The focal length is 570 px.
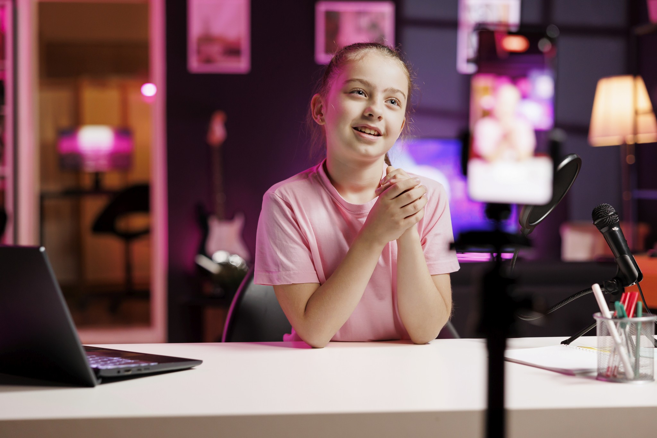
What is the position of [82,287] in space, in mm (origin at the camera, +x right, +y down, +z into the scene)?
(-2432, 673, 5602)

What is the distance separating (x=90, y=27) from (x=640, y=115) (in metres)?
5.24

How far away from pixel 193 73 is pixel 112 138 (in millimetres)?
2029

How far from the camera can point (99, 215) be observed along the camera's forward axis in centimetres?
467

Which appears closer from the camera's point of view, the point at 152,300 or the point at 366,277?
the point at 366,277

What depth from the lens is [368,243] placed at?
0.98 meters

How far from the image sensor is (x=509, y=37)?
1.42 ft

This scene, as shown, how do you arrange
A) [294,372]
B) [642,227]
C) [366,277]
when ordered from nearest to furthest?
[294,372]
[366,277]
[642,227]

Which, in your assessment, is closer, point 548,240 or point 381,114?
point 381,114

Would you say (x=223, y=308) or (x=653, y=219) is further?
(x=653, y=219)

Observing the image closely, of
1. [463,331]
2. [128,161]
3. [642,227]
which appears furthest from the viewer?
[128,161]

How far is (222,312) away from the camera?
10.9ft

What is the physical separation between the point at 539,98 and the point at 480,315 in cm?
17

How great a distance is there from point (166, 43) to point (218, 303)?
198 cm

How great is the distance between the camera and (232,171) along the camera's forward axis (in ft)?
13.6

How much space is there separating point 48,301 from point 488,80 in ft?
1.76

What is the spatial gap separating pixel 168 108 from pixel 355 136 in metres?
3.26

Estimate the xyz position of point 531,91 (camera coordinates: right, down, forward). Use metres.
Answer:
(0.15, -0.09, 0.42)

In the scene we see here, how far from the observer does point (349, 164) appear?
3.77 feet

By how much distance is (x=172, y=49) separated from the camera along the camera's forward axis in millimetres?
4051

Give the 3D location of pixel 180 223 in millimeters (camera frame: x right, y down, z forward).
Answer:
(-1063, 30, 4074)

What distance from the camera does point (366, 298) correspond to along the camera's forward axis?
3.76 ft

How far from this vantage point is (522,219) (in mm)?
625
